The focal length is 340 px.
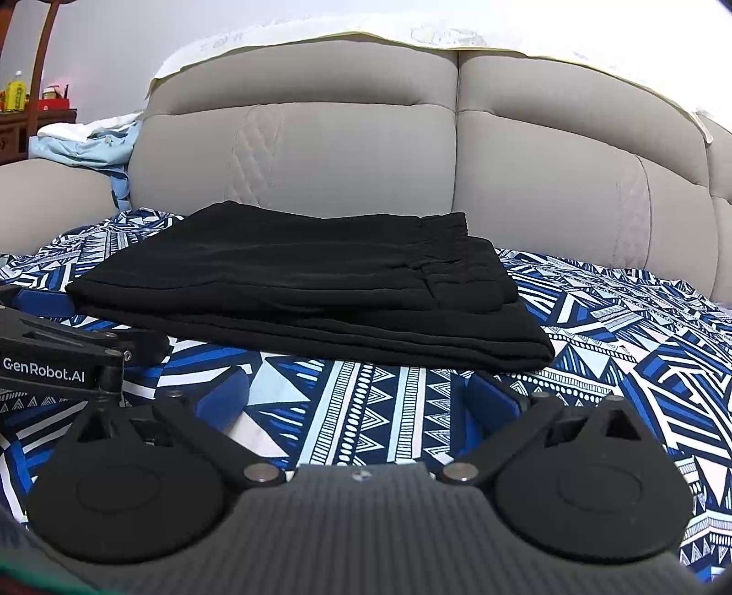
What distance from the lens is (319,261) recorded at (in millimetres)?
223

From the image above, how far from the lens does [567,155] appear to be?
42.9cm

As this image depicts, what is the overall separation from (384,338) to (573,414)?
0.099m

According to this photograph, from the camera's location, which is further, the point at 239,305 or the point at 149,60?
the point at 149,60

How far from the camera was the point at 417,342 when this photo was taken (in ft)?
0.525

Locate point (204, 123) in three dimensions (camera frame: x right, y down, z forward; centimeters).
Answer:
(-27.8, -29.9, 50.4)

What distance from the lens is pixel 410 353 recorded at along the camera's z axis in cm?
15.7

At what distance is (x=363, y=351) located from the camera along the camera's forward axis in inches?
6.21

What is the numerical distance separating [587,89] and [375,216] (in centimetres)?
47.8

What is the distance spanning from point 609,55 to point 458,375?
2.338 feet

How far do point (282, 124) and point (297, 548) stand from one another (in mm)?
542

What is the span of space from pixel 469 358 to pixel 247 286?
4.48 inches

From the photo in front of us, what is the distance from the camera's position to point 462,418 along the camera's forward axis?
128 millimetres

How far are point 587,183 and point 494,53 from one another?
27.1 centimetres

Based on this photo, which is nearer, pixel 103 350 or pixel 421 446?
pixel 103 350

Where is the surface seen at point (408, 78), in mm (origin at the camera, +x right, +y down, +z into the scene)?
(74, -347, 473)

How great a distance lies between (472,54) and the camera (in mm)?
466

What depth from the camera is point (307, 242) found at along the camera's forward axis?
0.833 ft

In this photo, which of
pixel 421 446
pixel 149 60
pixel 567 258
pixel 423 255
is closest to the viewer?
pixel 421 446

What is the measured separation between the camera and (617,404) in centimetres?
7.2

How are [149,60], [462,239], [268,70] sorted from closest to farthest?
[462,239]
[268,70]
[149,60]

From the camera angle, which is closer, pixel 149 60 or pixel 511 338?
pixel 511 338

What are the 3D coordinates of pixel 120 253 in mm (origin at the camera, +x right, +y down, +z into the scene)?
(-187, -31, 216)
